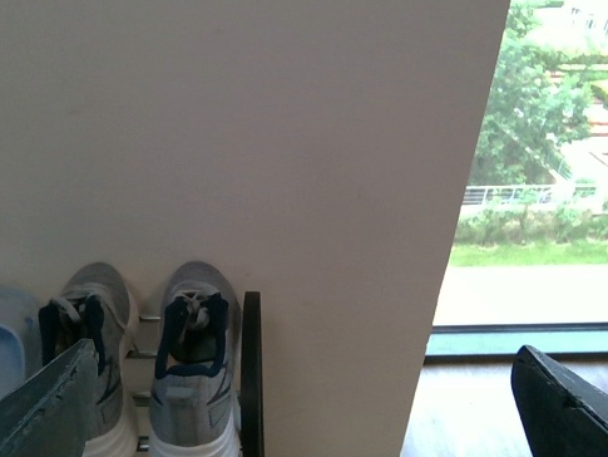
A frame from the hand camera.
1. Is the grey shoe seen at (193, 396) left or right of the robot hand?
Left.
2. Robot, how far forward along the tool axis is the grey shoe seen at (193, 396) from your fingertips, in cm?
25.2 centimeters.
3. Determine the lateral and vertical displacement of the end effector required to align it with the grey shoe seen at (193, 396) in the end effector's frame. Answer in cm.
Left by 7.4 centimeters, then down by 28.0 centimeters.
